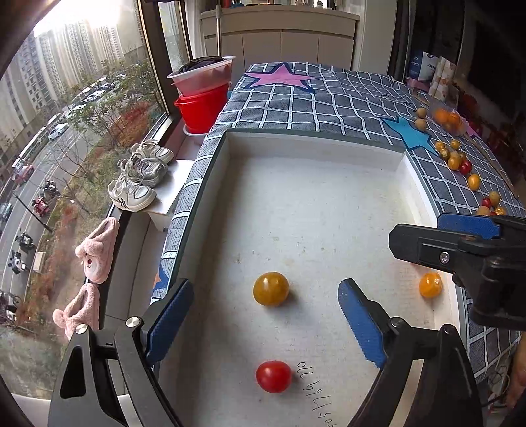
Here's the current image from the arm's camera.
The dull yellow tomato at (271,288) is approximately 2.3 cm in width.
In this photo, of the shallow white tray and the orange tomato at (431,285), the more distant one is the shallow white tray.
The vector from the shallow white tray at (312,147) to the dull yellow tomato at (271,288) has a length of 15.5 cm.
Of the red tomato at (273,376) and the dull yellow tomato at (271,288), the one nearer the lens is the red tomato.
